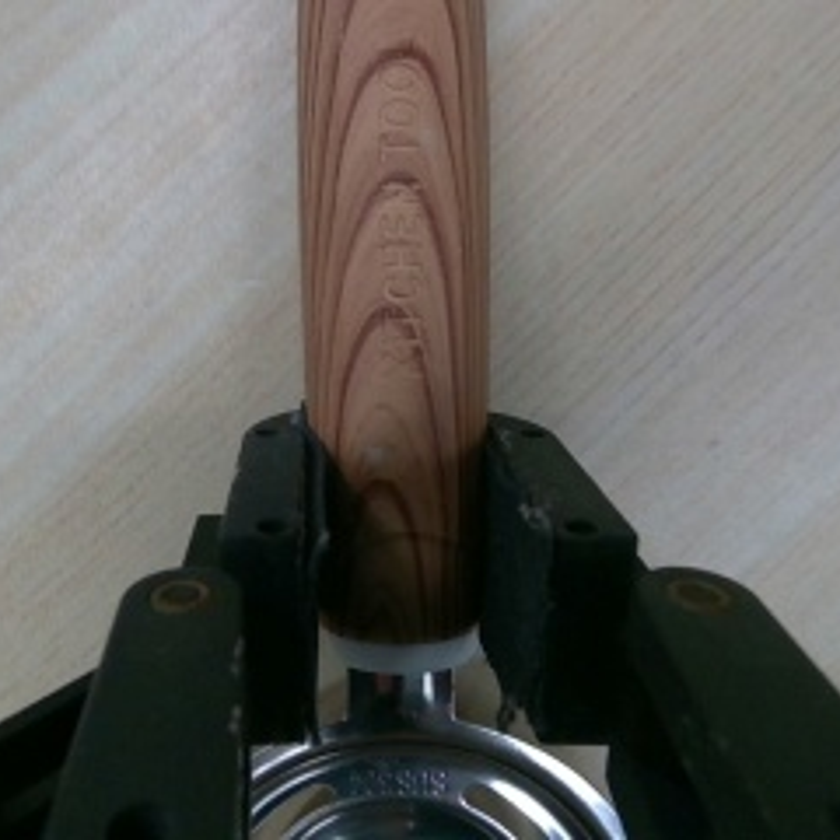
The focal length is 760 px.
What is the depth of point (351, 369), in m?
0.084
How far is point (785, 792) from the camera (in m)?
0.048
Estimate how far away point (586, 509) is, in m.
0.073
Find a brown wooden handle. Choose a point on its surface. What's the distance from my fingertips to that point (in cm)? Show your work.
Where the fingertips would meet: at (397, 470), depth ~ 11.4 cm
Brown wooden handle: at (390, 50), depth ~ 7.8 cm
Ahead = object depth - fingertip depth = 7.8 - 11.4 = -3.6 cm
Right of the fingertips ~ -0.4 cm
Down from the fingertips ~ -4.6 cm
Straight-line distance = sqrt(ahead**2 + right**2 + down**2) = sqrt((-3.6)**2 + (-0.4)**2 + (-4.6)**2) = 5.9 cm
